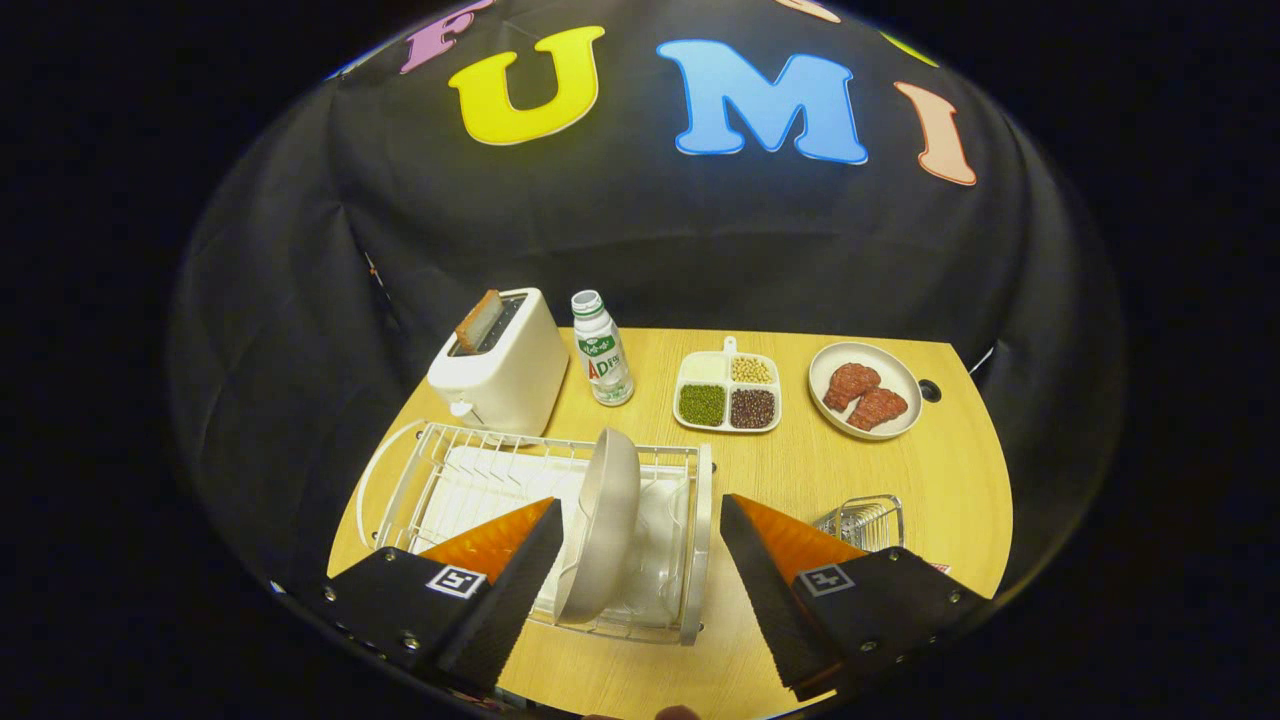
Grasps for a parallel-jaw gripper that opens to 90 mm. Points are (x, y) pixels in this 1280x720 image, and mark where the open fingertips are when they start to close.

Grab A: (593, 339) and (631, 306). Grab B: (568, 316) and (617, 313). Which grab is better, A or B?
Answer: B

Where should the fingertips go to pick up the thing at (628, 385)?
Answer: [[568, 325], [617, 314]]

